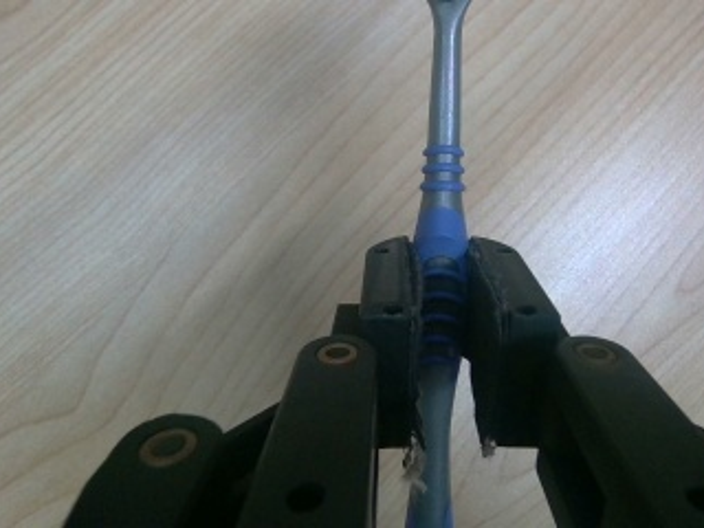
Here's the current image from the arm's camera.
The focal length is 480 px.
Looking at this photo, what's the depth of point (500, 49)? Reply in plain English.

157 mm or so.

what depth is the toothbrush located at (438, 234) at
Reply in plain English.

I'd estimate 98 mm.

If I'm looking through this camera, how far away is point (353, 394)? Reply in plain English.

Close to 64 mm.

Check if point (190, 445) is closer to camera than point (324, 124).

Yes.

